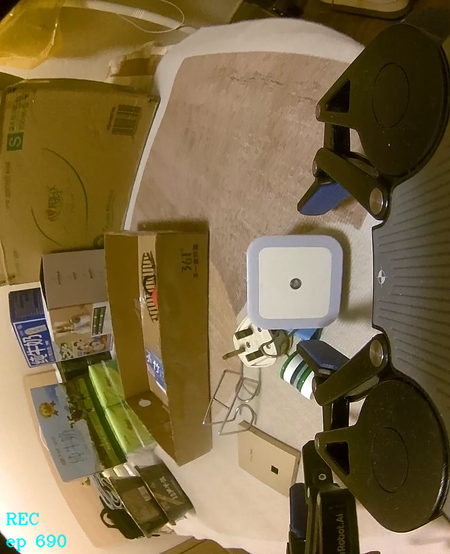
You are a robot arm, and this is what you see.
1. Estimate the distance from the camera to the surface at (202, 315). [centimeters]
The depth of the surface at (202, 315) is 29.8 cm.
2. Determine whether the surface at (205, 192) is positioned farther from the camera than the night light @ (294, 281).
yes
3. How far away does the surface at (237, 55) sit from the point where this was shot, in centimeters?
The surface at (237, 55) sits 21.7 cm from the camera.
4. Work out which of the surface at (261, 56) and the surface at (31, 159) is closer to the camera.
Comparing the surface at (261, 56) and the surface at (31, 159), the smaller distance from the camera belongs to the surface at (261, 56).
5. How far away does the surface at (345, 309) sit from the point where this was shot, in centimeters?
The surface at (345, 309) has a depth from the camera of 18.2 cm.
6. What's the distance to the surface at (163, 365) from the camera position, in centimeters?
The surface at (163, 365) has a depth from the camera of 26.7 cm.
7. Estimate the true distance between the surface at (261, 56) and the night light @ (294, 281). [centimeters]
As the crow flies, the surface at (261, 56) to the night light @ (294, 281) is 23.4 cm.
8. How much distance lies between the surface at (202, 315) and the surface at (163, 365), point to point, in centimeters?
distance from the surface at (202, 315) to the surface at (163, 365) is roughly 7.3 cm
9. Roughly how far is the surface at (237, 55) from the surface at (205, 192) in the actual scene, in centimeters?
A string stretched from the surface at (237, 55) to the surface at (205, 192) would measure 17.6 cm.
